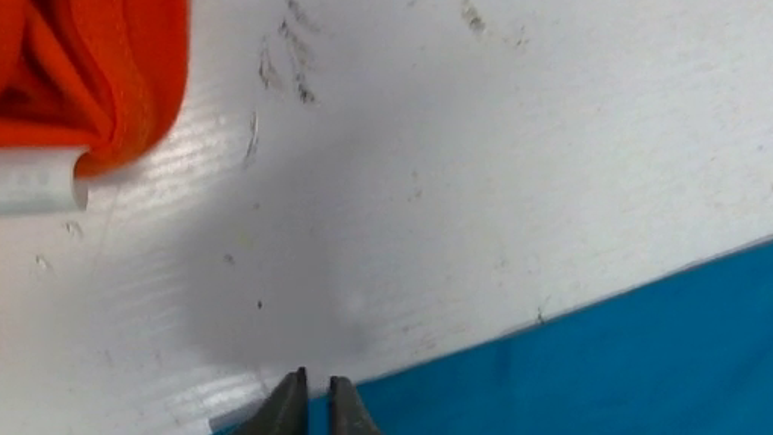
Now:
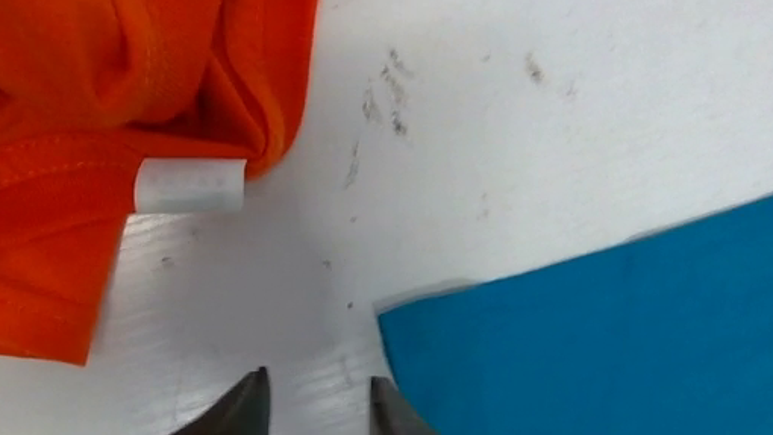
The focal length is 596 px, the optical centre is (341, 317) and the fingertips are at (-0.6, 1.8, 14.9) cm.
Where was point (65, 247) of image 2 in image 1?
out of view
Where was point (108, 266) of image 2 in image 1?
out of view
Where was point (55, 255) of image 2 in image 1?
out of view
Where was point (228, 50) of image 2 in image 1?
[61, 7]
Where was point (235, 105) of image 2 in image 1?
[68, 79]
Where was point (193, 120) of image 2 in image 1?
[33, 96]
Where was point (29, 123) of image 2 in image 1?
out of view
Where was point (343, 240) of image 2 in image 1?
[246, 230]
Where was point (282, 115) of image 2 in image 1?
[147, 87]
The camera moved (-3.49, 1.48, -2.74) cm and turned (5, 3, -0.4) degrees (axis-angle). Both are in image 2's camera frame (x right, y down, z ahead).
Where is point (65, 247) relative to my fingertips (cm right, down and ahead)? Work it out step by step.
In image 1: out of view, so can't triangulate
Depth by eye ≈ 16.5 cm
Right of the camera = (x − centre x) × depth ÷ focal length = (65 − 341) × 16.5 ÷ 596 = -7.6 cm
Down from the camera = (y − centre y) × depth ÷ focal length = (247 − 317) × 16.5 ÷ 596 = -1.9 cm
From the fingertips = (right, down, depth) − fingertips = (-7.6, -1.9, 16.5) − (-0.6, 1.8, 14.9) = (-7.0, -3.7, 1.6) cm
Is that point where the fingertips would close? no
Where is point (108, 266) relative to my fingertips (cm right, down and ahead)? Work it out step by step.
In image 1: out of view, so can't triangulate
Depth by eye ≈ 17.2 cm
Right of the camera = (x − centre x) × depth ÷ focal length = (108 − 341) × 17.2 ÷ 596 = -6.7 cm
Down from the camera = (y − centre y) × depth ÷ focal length = (266 − 317) × 17.2 ÷ 596 = -1.5 cm
From the fingertips = (right, down, depth) − fingertips = (-6.7, -1.5, 17.2) − (-0.6, 1.8, 14.9) = (-6.1, -3.3, 2.3) cm
Is that point where the fingertips would close? no
